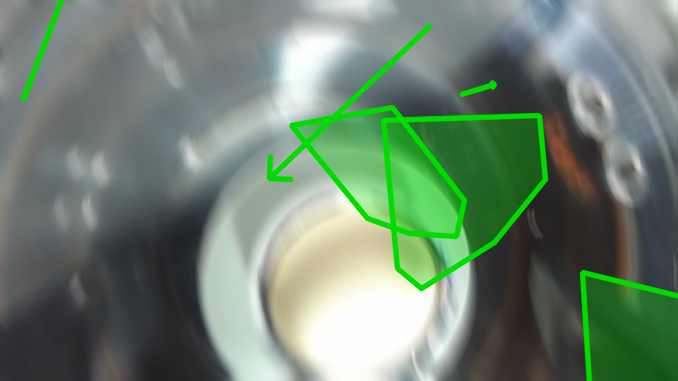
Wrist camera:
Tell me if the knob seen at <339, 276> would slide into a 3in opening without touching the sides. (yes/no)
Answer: yes
